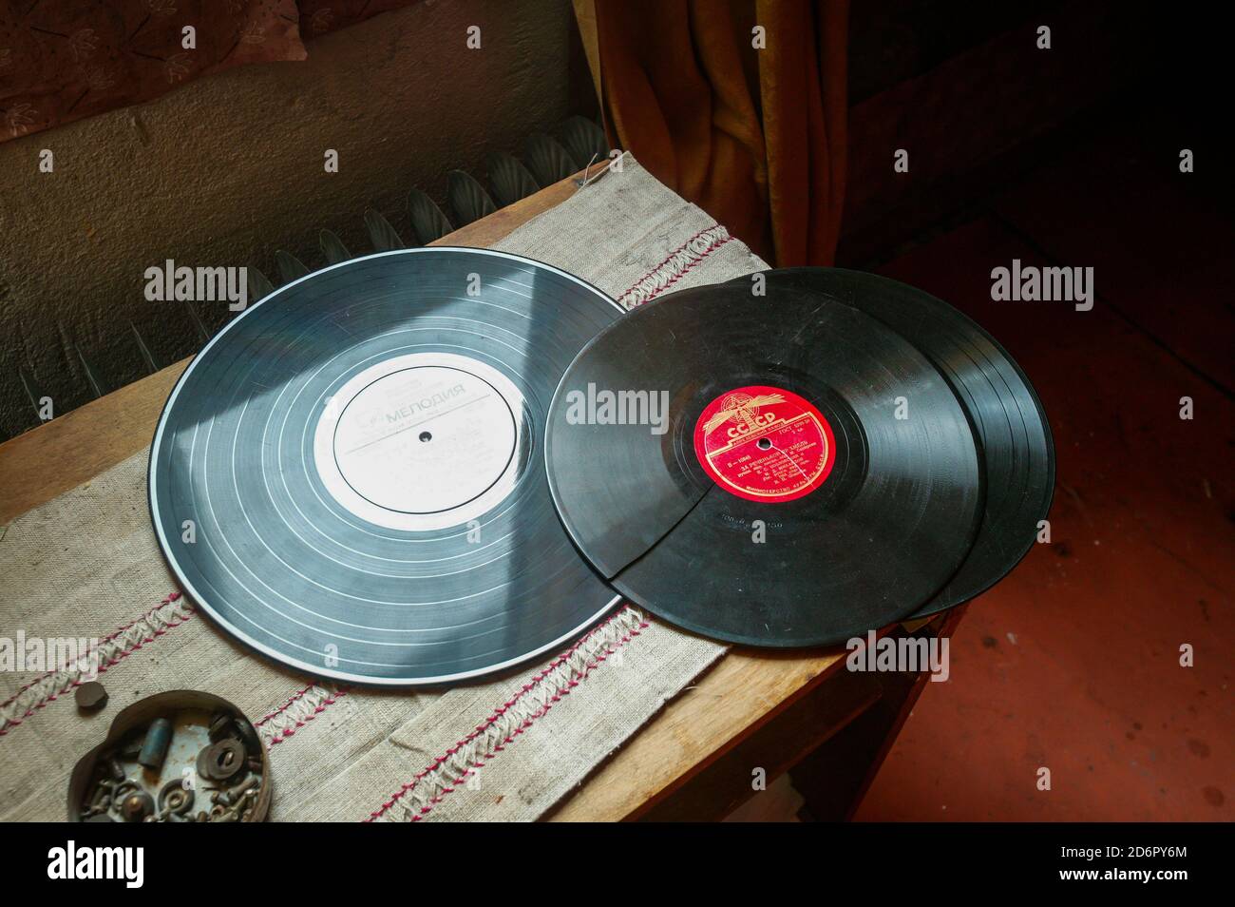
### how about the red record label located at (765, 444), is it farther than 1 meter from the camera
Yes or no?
No.

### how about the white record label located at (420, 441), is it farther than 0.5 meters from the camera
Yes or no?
Yes.

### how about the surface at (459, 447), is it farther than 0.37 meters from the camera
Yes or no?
Yes.

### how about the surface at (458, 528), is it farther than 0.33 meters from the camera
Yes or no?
Yes.

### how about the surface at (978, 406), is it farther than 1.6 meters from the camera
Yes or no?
No.

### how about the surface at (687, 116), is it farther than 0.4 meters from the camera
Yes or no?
Yes.

